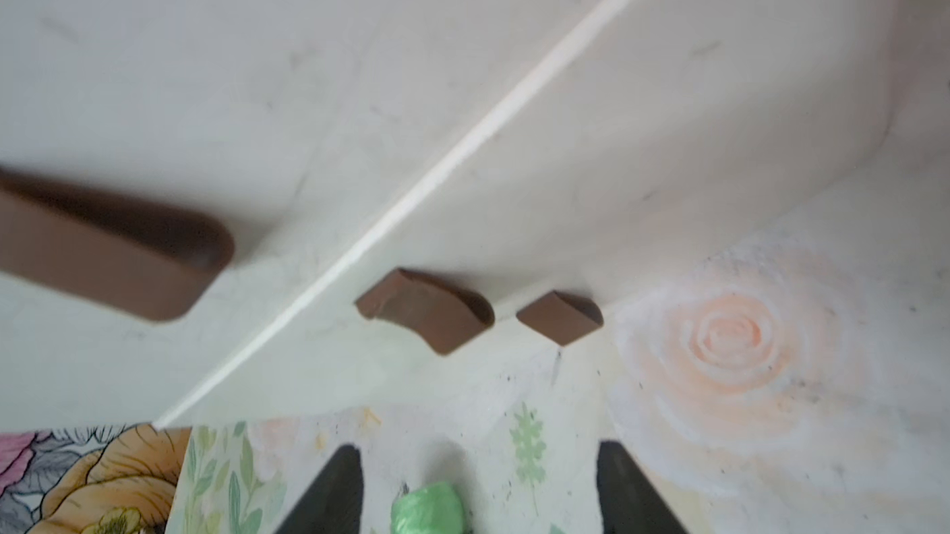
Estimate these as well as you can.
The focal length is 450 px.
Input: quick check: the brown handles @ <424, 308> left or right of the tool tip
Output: left
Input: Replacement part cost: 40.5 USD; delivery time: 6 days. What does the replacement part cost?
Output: The replacement part costs 40.5 USD.
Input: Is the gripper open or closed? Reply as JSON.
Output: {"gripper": "open"}
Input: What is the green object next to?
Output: The green object is next to one of the dark gripper fingers.
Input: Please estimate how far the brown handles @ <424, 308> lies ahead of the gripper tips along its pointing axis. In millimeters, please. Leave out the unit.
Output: 34
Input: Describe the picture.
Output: A close-up from between two dark gripper fingers shows a pale surface with brown protruding pieces, floral-patterned surfaces and a small green object.
